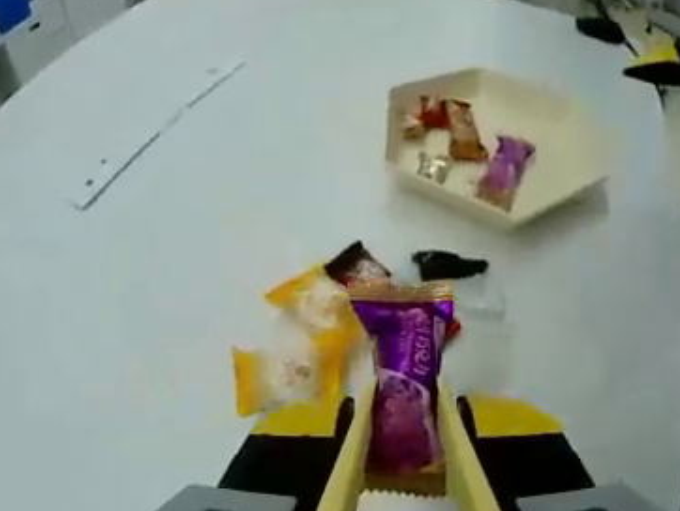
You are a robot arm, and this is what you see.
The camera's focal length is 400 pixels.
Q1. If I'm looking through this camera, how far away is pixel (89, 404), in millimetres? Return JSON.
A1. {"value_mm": 243}

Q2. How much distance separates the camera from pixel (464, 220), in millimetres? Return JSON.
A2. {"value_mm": 306}

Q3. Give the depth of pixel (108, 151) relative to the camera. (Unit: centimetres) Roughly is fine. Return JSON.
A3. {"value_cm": 41}

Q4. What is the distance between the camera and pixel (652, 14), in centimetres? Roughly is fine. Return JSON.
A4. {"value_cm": 150}

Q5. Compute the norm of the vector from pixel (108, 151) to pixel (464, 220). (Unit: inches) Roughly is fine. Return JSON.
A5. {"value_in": 16}

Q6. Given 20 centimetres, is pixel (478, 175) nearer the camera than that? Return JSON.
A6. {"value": false}

